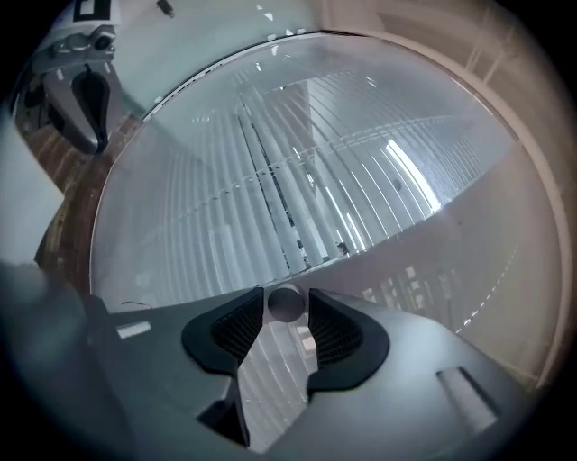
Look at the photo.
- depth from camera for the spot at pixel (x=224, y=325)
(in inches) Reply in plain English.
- Around 2.2 in.
